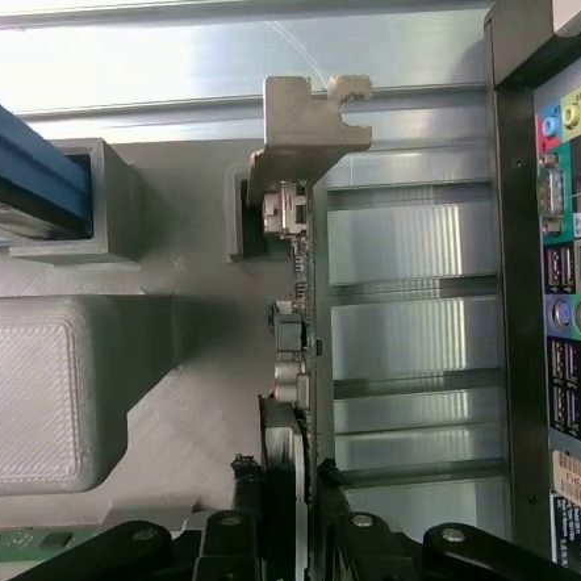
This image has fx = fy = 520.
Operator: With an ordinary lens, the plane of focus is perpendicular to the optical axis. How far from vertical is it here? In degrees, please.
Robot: 84
